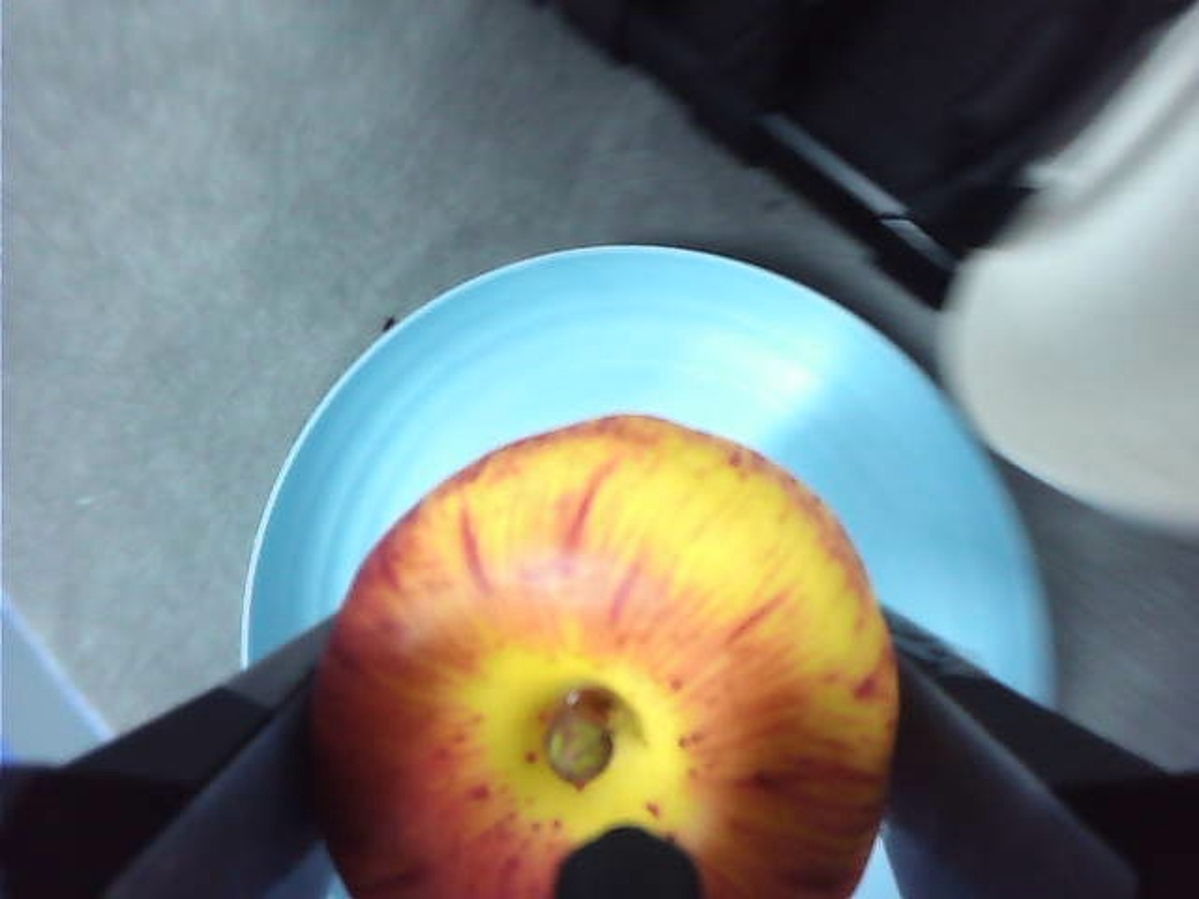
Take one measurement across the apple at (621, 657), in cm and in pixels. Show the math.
True size ≈ 6.2 cm
Edge pixels: (323, 657), (892, 657)
Size in pixels = 892 - 323 = 569 px
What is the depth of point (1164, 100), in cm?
16.1
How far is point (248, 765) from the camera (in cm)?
8.5
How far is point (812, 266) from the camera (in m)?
0.239
